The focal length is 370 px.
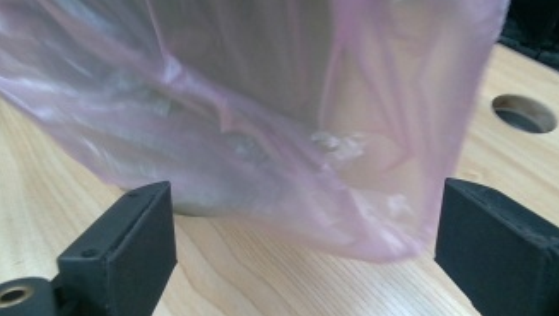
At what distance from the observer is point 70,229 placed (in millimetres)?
210

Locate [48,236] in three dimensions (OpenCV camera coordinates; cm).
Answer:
(-13.1, 4.5, 20.6)

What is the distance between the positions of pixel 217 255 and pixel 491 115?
243 millimetres

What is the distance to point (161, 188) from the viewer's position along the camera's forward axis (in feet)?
0.31

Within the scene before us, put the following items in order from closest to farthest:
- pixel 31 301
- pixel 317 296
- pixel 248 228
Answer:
pixel 31 301 → pixel 317 296 → pixel 248 228

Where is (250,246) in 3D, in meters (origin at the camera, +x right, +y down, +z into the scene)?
(-0.016, 0.051, 0.208)

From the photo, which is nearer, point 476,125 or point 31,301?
point 31,301

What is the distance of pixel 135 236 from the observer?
7.4 centimetres

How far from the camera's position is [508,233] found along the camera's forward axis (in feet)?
0.24

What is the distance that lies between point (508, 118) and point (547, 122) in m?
0.03

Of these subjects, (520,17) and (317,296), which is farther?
(520,17)

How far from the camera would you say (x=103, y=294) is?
0.06 metres

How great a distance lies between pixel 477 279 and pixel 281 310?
0.12 meters

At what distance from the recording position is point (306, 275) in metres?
0.20

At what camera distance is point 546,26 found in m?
1.41

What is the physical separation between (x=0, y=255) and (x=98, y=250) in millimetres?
181

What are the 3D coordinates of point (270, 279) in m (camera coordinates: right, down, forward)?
(-0.005, 0.065, 0.195)

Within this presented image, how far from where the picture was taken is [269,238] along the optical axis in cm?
21.3

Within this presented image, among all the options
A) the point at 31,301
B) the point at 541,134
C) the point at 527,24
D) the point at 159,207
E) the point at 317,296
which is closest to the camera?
the point at 31,301

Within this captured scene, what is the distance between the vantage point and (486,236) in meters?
0.08

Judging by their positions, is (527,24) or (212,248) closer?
(212,248)

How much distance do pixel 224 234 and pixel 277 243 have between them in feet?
0.10
